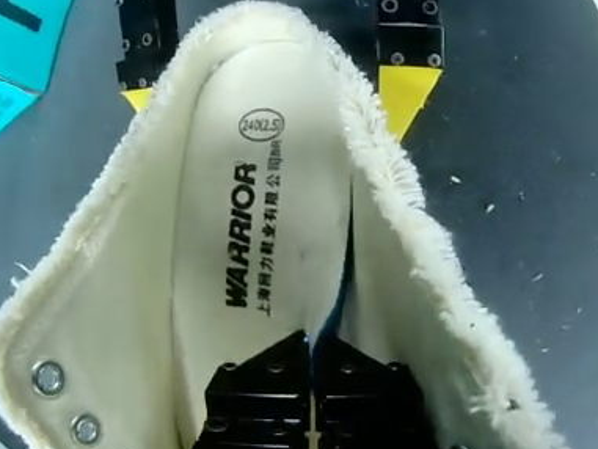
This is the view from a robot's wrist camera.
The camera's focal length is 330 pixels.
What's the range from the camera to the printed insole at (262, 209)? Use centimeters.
Close to 10.4cm.
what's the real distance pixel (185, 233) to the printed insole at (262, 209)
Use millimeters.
29mm
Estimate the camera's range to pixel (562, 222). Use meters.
Maybe 0.103m.
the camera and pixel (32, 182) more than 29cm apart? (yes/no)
no
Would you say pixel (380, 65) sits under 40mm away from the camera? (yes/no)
no
